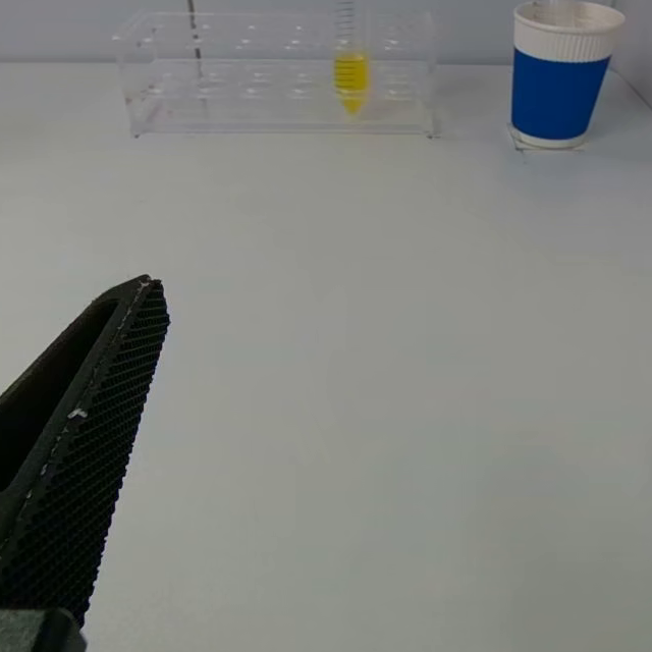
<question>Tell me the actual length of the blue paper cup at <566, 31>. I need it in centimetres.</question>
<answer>It's 11.0 centimetres long.</answer>
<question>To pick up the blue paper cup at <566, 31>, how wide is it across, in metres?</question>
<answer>It's about 0.062 metres across.</answer>
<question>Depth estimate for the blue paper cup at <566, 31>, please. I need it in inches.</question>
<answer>About 17.4 inches from the camera.</answer>
